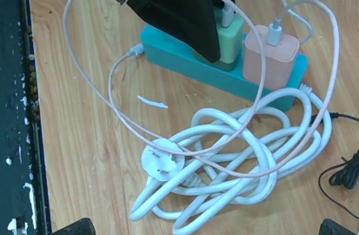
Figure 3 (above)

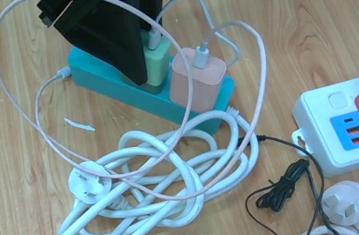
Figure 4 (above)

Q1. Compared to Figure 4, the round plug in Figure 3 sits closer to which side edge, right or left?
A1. right

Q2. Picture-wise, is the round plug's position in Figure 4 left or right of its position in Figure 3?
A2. left

